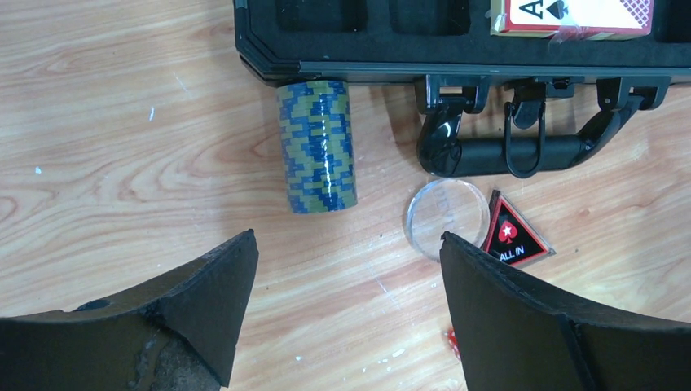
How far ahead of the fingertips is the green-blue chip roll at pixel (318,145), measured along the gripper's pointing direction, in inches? 2.0
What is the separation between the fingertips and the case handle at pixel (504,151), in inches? 5.0
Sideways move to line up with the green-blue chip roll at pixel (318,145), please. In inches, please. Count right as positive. -0.6
